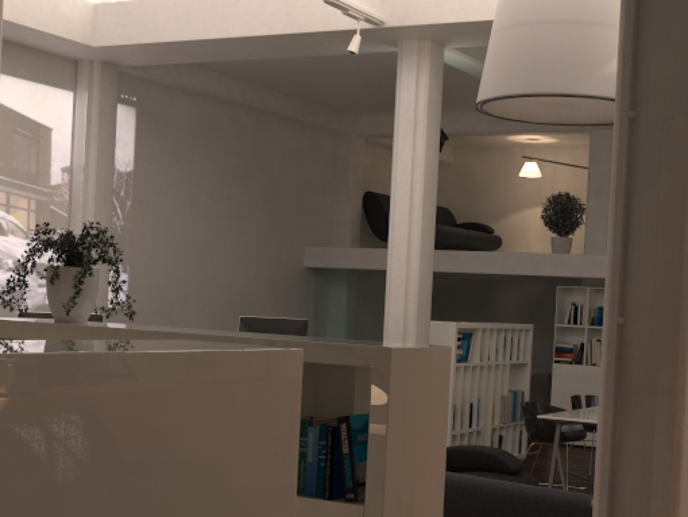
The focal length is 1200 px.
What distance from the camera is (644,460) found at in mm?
5352

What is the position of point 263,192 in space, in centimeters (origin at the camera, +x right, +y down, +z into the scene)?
(-128, -105, 1952)

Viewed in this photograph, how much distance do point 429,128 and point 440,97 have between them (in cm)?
44

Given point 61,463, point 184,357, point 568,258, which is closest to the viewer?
point 61,463

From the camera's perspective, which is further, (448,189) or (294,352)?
(448,189)

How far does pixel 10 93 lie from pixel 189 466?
39.9ft

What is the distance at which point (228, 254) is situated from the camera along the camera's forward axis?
18760 millimetres

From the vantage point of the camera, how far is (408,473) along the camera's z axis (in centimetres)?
486

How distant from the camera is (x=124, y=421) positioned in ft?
11.2

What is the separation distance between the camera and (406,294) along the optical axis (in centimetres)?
1324

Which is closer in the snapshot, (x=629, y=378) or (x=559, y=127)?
(x=629, y=378)

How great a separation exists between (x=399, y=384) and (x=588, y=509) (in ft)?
6.02

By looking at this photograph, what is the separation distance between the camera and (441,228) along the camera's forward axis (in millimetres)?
21328

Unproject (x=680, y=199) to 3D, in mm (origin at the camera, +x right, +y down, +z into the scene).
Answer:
(1523, -271, 5342)

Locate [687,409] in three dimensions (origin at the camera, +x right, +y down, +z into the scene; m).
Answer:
(1.57, 0.69, 5.34)

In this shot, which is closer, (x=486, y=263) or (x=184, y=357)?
(x=184, y=357)

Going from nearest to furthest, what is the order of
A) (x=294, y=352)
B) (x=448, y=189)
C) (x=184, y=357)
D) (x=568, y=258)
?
(x=184, y=357) → (x=294, y=352) → (x=568, y=258) → (x=448, y=189)

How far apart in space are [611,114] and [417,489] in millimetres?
5106

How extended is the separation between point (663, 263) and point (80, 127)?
38.1 ft

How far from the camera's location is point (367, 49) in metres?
14.0

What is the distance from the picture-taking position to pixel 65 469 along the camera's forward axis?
3219 millimetres

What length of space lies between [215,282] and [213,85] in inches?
117

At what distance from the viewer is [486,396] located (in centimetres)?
1486
